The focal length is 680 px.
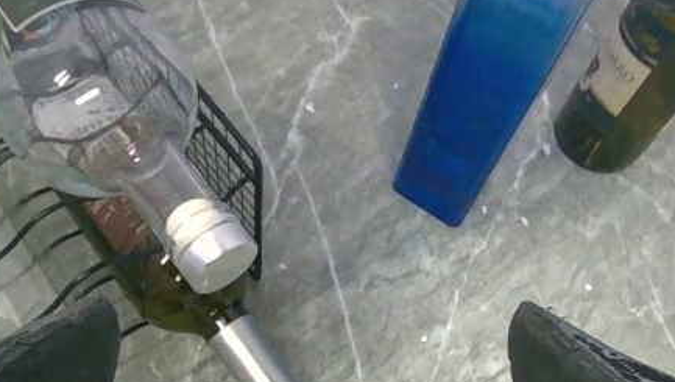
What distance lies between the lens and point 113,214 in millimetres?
384

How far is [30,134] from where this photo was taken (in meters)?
0.30

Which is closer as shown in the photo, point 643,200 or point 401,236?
point 401,236

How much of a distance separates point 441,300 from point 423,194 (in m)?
0.08

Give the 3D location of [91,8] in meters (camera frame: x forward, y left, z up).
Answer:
(0.302, 0.109, 0.080)

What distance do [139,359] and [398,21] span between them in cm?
36.4

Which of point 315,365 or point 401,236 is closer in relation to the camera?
point 315,365

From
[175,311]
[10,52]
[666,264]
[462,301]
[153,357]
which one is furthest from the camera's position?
[666,264]

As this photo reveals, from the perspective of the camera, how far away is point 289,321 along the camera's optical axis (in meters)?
0.44

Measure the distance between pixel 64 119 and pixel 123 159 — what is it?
1.18 inches

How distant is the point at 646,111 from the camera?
18.86 inches

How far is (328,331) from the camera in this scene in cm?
44.5

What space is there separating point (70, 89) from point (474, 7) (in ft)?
0.68

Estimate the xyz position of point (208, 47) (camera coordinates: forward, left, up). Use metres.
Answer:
(0.560, 0.106, 0.117)

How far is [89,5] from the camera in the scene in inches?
11.91

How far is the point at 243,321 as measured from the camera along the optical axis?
1.244 ft

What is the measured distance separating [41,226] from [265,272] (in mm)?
155

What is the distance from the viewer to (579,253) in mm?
504

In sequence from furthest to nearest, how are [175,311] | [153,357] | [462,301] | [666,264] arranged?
[666,264] → [462,301] → [153,357] → [175,311]

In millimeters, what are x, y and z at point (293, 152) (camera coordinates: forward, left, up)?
(517, 33, 29)

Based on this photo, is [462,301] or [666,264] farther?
[666,264]

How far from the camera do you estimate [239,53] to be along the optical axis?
562 millimetres

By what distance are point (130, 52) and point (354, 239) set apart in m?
0.23
